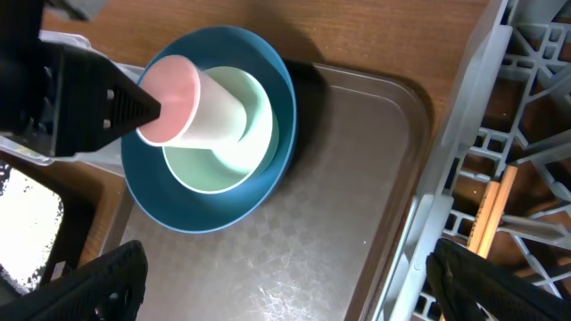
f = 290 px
The dark blue plate @ (191, 212) is placed, relative to the brown tray @ (294, 266), to the left in this shot.
Seen from the camera, the offset of the dark blue plate @ (191, 212) from the pale green bowl @ (211, 170) is 0.019 m to the left, 0.042 m down and 0.002 m back.
If the pink cup were picked up and set down at the brown tray @ (294, 266), it would have traveled across the image to the right.
The answer for where the pink cup is vertically in the image relative to the brown tray @ (294, 266) is up.
